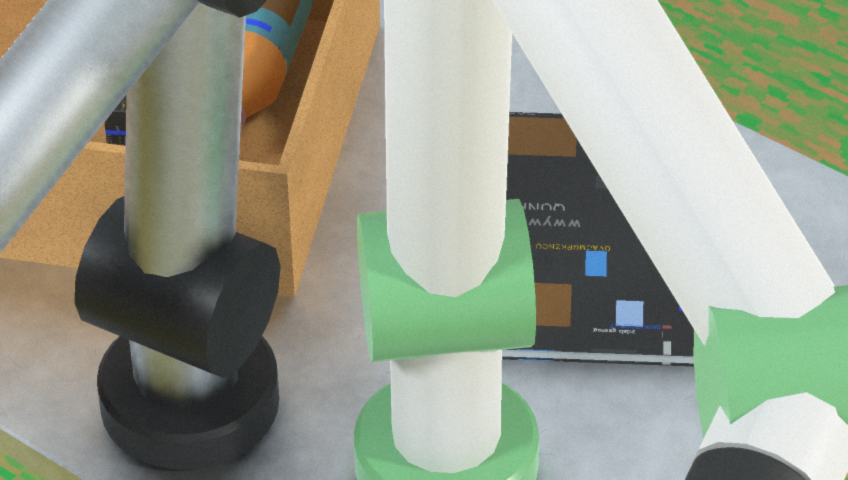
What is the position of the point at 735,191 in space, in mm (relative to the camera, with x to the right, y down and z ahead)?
(155, -24, 1441)

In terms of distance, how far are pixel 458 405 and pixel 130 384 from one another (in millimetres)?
242

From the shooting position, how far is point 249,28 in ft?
6.93

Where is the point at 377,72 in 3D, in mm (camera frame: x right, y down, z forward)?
(-36, -128, 2217)

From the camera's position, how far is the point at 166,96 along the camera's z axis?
1767 mm

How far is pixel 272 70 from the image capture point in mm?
2100

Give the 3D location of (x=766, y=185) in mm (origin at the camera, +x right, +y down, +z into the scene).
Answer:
(172, -27, 1455)

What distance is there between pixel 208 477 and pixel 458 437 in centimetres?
18.2

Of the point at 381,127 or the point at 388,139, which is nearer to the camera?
the point at 388,139

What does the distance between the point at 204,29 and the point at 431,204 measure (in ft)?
0.58

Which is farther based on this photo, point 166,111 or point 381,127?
point 381,127

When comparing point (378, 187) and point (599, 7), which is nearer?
point (599, 7)

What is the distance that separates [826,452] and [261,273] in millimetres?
567

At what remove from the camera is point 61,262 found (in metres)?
2.07

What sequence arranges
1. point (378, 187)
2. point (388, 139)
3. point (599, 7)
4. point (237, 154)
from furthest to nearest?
1. point (378, 187)
2. point (237, 154)
3. point (388, 139)
4. point (599, 7)

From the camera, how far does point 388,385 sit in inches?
76.42

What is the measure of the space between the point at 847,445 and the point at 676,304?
0.61 meters

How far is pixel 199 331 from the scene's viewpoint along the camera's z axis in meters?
1.84

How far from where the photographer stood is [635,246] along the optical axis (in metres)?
2.06

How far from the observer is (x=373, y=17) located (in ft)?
7.29

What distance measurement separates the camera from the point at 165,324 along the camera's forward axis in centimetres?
185.1

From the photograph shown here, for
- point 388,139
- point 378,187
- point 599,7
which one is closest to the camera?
point 599,7

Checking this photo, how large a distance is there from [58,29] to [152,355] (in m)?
0.29
